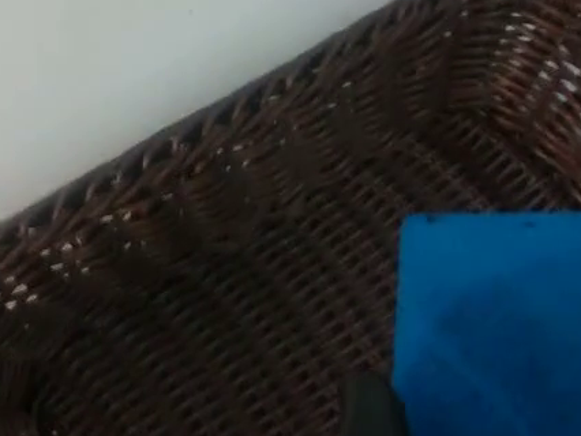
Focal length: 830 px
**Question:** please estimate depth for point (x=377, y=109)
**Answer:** around 12.8 in

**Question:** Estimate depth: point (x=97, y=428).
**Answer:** around 12.3 in

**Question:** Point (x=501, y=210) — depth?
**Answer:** around 13.3 in

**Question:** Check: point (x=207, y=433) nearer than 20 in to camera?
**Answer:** yep

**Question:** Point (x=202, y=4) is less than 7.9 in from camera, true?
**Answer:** nope

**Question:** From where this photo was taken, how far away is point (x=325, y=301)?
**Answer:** around 12.9 in

